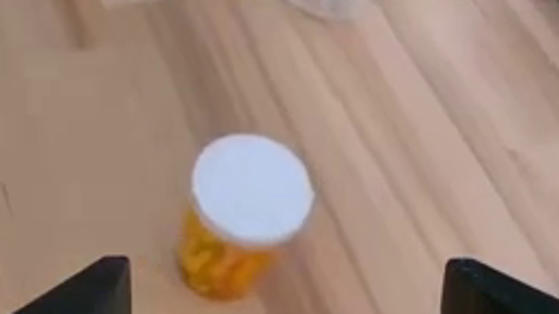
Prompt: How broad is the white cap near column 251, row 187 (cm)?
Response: 4.5 cm

